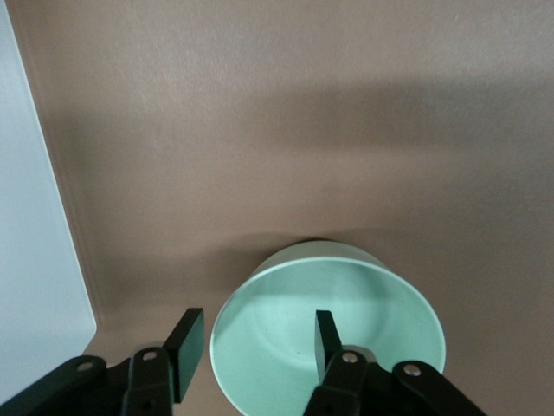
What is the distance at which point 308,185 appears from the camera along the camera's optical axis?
0.19m

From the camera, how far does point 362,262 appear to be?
5.87 inches

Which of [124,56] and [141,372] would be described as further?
[124,56]

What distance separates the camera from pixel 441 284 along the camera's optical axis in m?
0.20

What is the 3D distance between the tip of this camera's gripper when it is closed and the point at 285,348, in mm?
67

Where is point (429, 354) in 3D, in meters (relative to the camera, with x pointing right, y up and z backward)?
(0.078, -0.074, -0.173)

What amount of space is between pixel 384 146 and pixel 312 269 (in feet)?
0.27

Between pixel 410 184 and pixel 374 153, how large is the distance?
0.088 feet

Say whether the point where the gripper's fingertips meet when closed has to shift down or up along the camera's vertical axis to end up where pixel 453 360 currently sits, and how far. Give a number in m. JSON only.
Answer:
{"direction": "down", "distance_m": 0.037}

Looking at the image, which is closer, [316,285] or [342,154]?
[342,154]

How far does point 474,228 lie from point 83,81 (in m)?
0.23

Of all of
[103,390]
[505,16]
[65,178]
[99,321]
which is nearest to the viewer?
[103,390]

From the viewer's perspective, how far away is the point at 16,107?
0.17 m

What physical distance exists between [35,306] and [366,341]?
7.56 inches

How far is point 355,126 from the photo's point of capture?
0.17 m

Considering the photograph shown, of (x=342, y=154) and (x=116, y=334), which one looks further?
(x=116, y=334)

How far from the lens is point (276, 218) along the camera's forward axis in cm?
19.5

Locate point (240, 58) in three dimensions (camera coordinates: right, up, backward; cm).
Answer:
(-2.0, 7.7, -16.7)

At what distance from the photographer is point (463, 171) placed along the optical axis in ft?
0.59

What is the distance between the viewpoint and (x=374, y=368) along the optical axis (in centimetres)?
12.1

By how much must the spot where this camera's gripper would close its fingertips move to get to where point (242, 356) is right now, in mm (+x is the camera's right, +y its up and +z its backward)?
(-13, -28, -43)

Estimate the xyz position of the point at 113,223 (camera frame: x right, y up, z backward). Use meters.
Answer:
(-0.100, -0.007, -0.201)

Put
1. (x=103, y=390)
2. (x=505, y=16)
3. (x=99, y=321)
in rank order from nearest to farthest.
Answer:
(x=103, y=390) → (x=505, y=16) → (x=99, y=321)

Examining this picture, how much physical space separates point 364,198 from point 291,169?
1.75 inches

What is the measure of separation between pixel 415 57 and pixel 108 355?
0.27 m

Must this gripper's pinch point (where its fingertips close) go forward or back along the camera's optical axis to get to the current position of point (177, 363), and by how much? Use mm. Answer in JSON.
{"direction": "back", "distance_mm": 43}

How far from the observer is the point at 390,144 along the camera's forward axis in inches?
6.97
